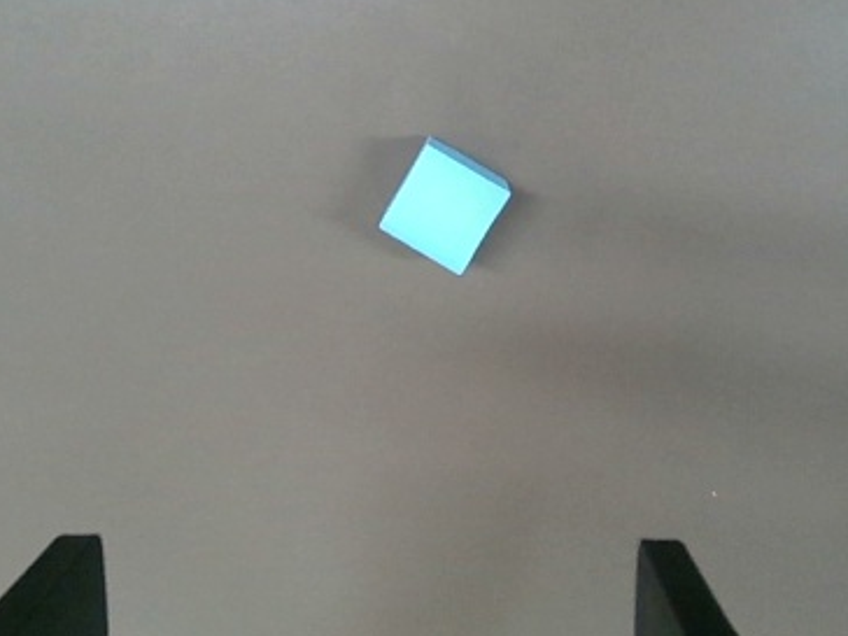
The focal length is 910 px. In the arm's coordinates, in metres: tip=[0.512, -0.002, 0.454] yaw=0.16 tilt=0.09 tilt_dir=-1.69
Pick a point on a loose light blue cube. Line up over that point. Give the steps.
Loose light blue cube: pixel (448, 203)
Going straight down, the gripper lands at: (425, 238)
Error right in the picture: about 0.015 m
Error up in the picture: about 0.021 m
Picture right, in the arm's axes = (cos(yaw), sin(yaw)) = (cos(0.16), sin(0.16)) = (0.987, 0.159)
Picture up, in the arm's axes = (-sin(yaw), cos(yaw)) = (-0.159, 0.987)
Move = error right * picture right + error up * picture up = 0.015 * (0.987, 0.159) + 0.021 * (-0.159, 0.987) = (0.011, 0.023) m
Goal = tip + move = (0.512, -0.002) + (0.011, 0.023) = (0.523, 0.021) m
Distance to move = sqrt(0.011^2 + 0.023^2) = 0.025 m
Lined up already (within 0.02 m)? 0.025 >= 0.02, so no
